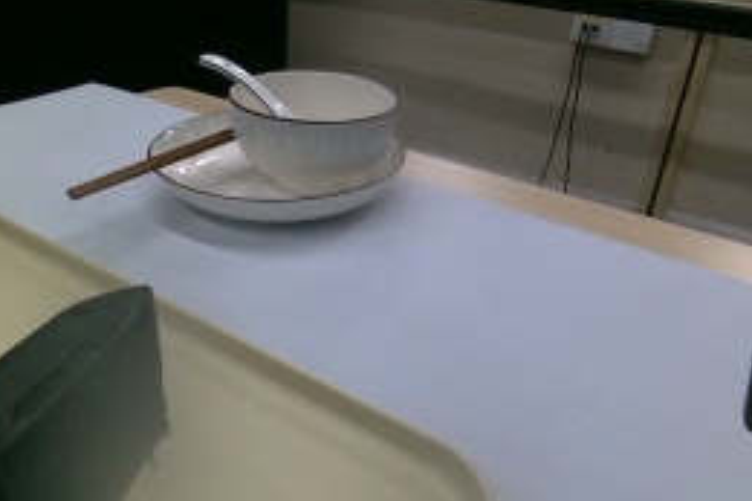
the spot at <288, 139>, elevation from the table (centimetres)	5.8
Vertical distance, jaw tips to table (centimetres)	13.6
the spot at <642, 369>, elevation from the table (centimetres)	0.0
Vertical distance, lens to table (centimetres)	20.1
